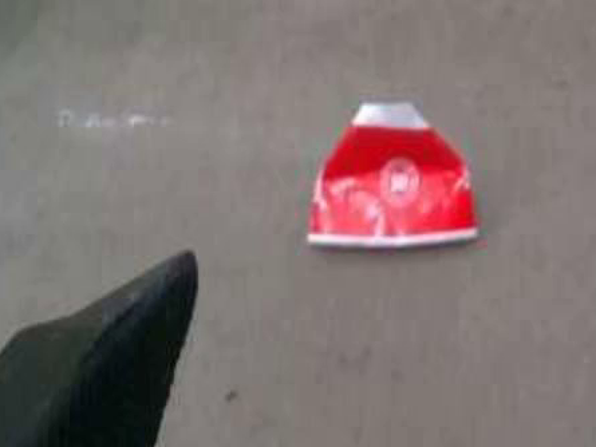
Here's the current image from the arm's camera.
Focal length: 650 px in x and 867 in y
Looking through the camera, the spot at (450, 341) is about 53.9 centimeters away.
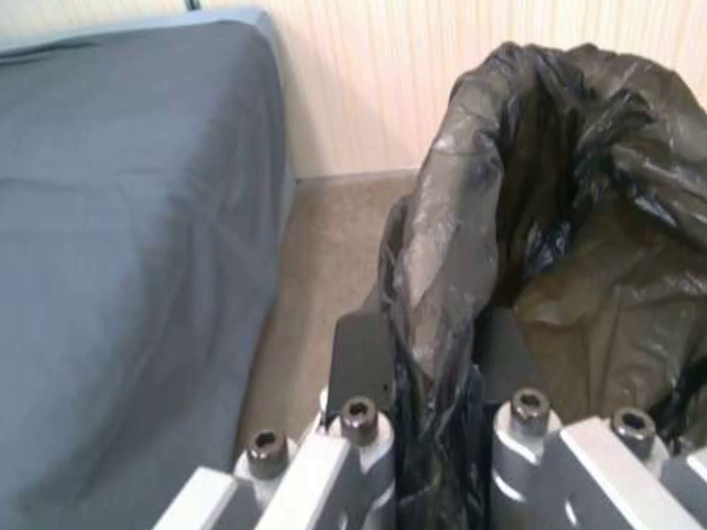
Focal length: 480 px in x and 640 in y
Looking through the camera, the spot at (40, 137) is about 60.8 centimeters away.
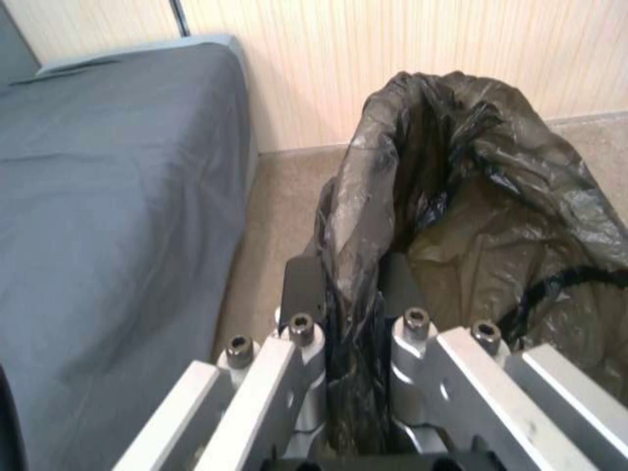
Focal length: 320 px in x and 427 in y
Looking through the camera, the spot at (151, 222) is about 41.6 centimeters away.
